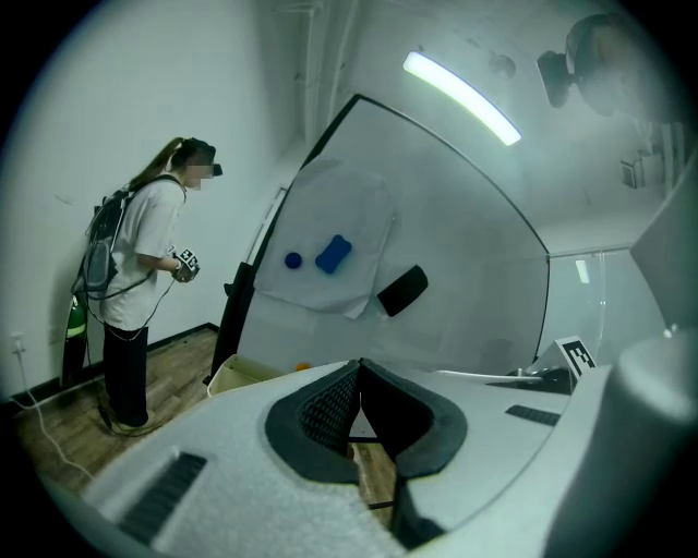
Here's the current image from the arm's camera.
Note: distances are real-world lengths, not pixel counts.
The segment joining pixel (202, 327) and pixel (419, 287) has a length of 275.1 cm.
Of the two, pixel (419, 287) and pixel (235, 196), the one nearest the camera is pixel (419, 287).
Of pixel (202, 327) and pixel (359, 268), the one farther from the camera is pixel (202, 327).
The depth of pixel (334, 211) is 30.7 cm.
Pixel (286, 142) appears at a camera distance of 196.3 cm.
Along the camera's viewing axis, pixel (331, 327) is 30.4 cm out.
